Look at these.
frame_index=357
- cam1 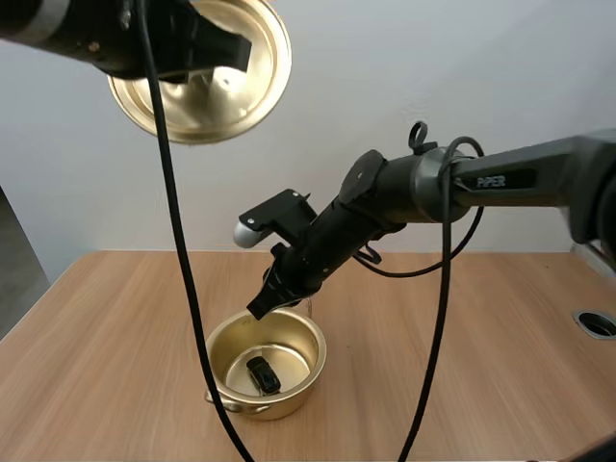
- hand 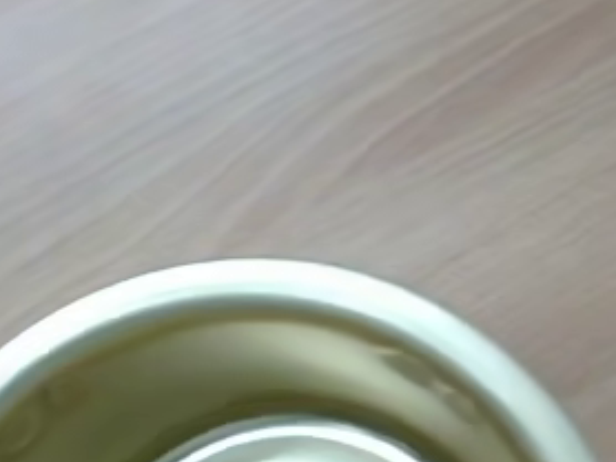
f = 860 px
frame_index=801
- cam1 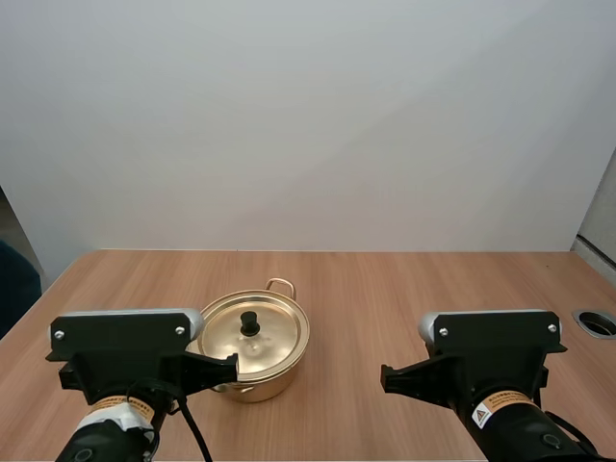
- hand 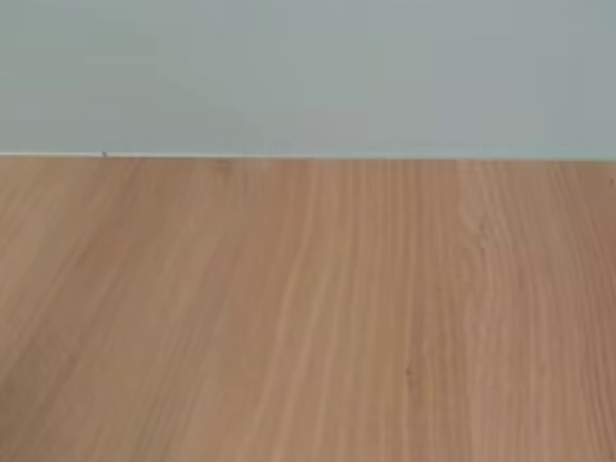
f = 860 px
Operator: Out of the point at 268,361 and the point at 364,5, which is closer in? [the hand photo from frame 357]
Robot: The point at 268,361.
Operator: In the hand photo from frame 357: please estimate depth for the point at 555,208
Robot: 26.6 cm.
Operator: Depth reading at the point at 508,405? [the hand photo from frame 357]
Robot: 16.8 cm.
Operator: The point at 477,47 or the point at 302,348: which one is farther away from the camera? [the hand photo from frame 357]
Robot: The point at 477,47.
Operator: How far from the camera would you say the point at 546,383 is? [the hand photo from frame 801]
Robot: 32.1 cm.
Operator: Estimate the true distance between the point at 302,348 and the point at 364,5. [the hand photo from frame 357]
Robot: 16.4 cm.
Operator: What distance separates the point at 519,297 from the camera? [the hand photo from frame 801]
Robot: 36.9 cm.
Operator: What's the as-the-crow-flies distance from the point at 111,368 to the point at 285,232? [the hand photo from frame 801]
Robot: 11.8 cm.
